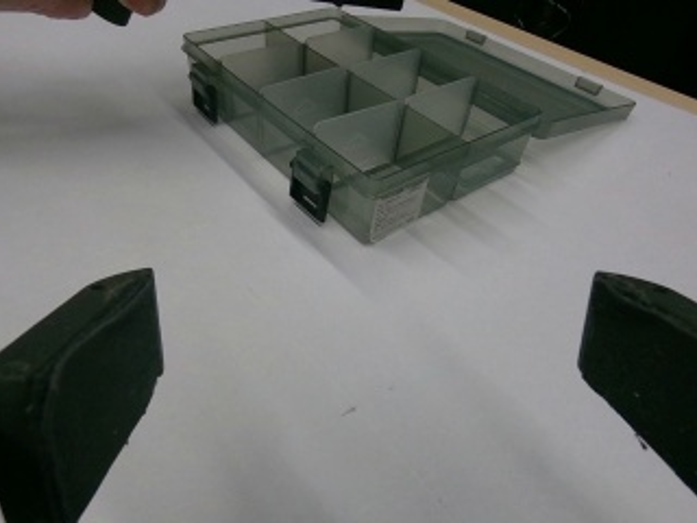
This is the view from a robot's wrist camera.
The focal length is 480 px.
* **the surface at (210, 421)–the box at (360, 120) distance:** 0.164 m
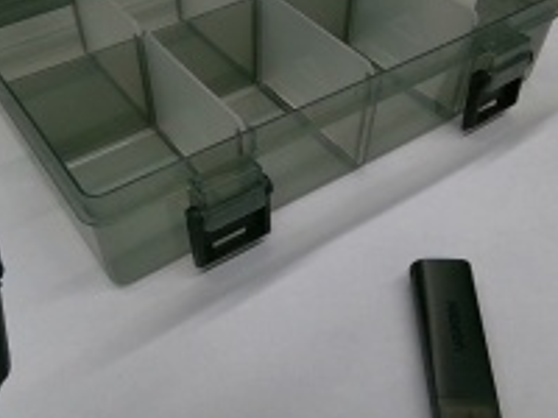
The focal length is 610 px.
* **the stick at (456, 363)–the surface at (18, 316) distance:** 0.127 m
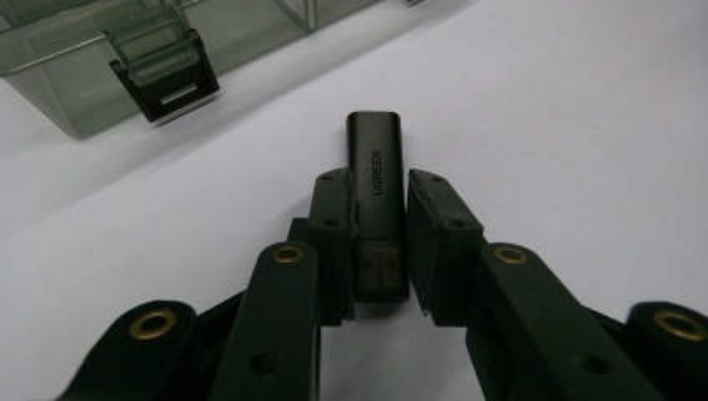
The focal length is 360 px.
* **the small black adapter stick at (376, 167)–the surface at (668, 248) distance:** 0.098 m
